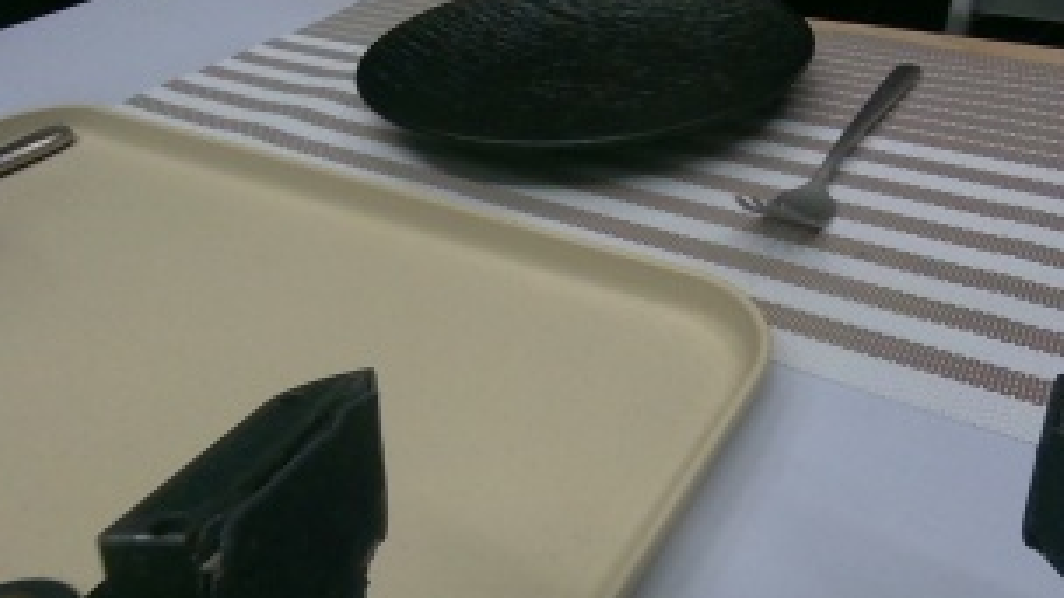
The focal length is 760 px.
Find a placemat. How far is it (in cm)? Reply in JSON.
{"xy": [922, 302], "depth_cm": 23.4}
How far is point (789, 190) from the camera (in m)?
0.282
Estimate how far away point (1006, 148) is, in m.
0.304
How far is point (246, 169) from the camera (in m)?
0.309
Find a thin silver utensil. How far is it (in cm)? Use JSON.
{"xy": [803, 204], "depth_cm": 27.3}
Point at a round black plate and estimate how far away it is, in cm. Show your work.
Position in the image: (586, 61)
Endpoints: (362, 61), (806, 61)
Apparent size = 806 - 362 = 444 px
Actual size ≈ 20.2 cm
Depth = focal length × actual size / apparent size = 760 × 20.2 / 444 = 34.6 cm
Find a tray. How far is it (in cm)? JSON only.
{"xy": [173, 274], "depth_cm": 26.5}
